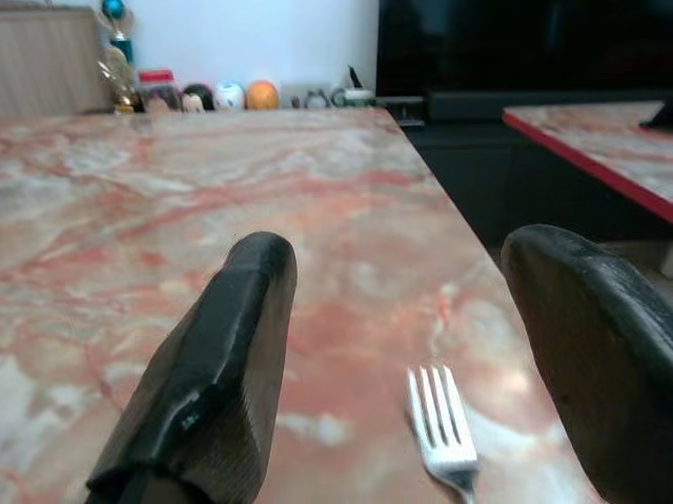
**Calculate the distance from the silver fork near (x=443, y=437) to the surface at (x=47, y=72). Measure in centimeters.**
126.7 centimeters

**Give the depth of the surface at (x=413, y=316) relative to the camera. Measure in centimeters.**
27.7 centimeters

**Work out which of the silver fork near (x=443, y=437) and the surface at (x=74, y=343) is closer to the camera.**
The silver fork near (x=443, y=437)

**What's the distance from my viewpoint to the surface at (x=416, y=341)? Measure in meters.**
0.257 meters

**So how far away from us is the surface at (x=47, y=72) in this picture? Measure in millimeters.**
1044 millimeters

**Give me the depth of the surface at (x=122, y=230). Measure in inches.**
15.2 inches

